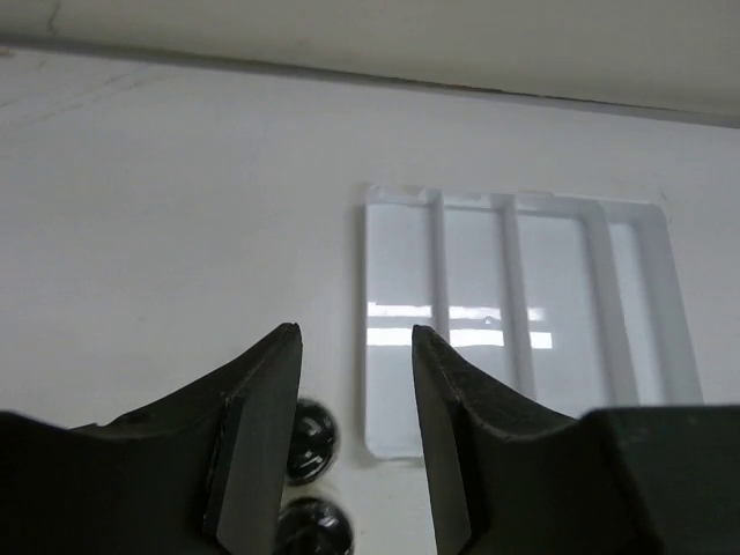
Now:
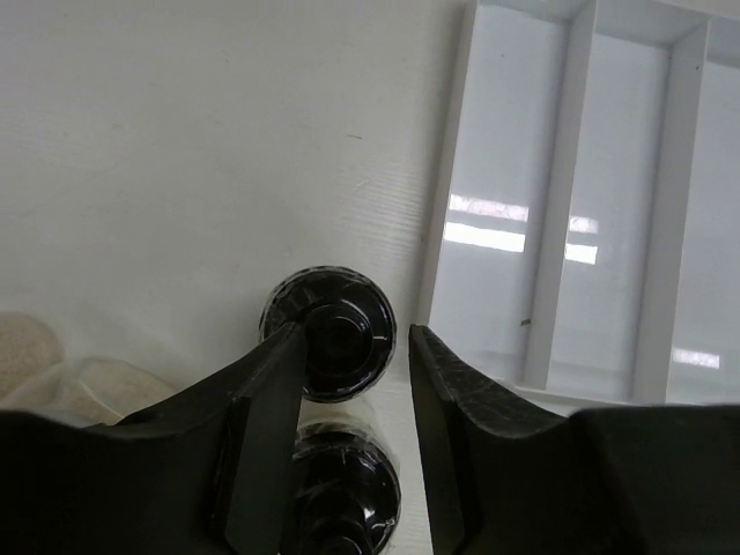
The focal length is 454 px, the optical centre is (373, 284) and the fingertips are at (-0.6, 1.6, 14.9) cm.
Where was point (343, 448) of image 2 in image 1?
[312, 509]
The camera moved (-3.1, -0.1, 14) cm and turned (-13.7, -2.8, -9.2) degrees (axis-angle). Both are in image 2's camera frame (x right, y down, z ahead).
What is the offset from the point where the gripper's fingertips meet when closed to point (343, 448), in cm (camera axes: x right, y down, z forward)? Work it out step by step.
Same point in image 1: (312, 509)
Lens distortion: small
Without the rotation = (312, 509) rotated by (13.7, 2.8, 9.2) degrees = (315, 376)
Parallax in y = 376 − 448 = -72 px
Pixels from centre = 376 − 284 = 92 px
Depth = (focal length × move down − pixels from centre × move ahead) / parallax = (454 × (-0.1) − 92 × 14) / (-72) = (-45.4 − 1288) / (-72) = -1333.4 / (-72) = 18.5 cm
Right of the camera = (x − centre x) × depth / focal length = (343 − 373) × 18.5 / 454 = -1.2 cm
Down from the camera = (y − centre y) × depth / focal length = (448 − 284) × 18.5 / 454 = 6.7 cm
From the fingertips = (right, down, depth) − fingertips = (-1.2, 6.7, 18.5) − (-0.6, 1.6, 14.9) = (-0.6, 5.1, 3.6) cm
Is that point where the fingertips would close? no
